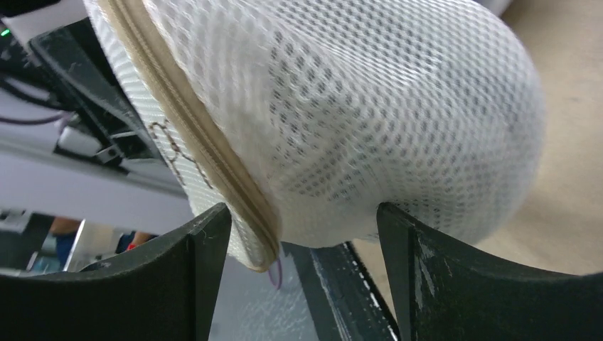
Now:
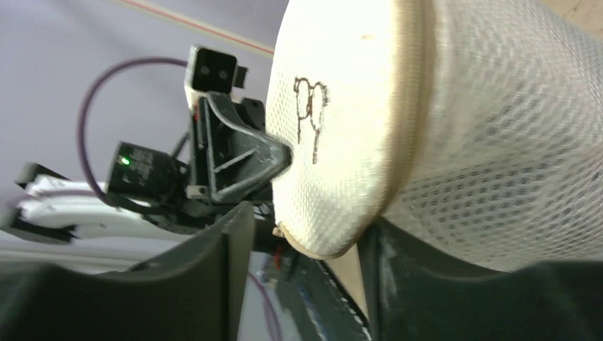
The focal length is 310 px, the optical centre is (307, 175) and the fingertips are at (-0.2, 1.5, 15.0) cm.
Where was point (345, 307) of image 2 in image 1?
[355, 270]
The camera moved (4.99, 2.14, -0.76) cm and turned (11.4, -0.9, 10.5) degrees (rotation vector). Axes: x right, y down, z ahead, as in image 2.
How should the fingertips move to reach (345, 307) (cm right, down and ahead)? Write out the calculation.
In image 1: (355, 270)
Lens distortion: small
With the camera's turn undone = (355, 270) rotated by (-11.4, 0.9, -10.5) degrees = (388, 331)
Disparity in x = 388 − 345 = 43 px
Pixels from centre = 388 − 307 = 81 px
Depth = (focal length × move right − pixels from centre × move ahead) ÷ disparity = (310 × 4.99 − 81 × (-0.76)) ÷ 43 = (1546.9 − (-61.56)) ÷ 43 = 1608.46 ÷ 43 = 37.4 cm
Right of the camera = (x − centre x) × depth ÷ focal length = (345 − 307) × 37.4 ÷ 310 = 4.6 cm
Down from the camera = (y − centre y) × depth ÷ focal length = (307 − 175) × 37.4 ÷ 310 = 15.9 cm
From the fingertips = (right, down, depth) − fingertips = (4.6, 15.9, 37.4) − (-0.2, 1.5, 15.0) = (4.8, 14.4, 22.4) cm
Between the fingers? no
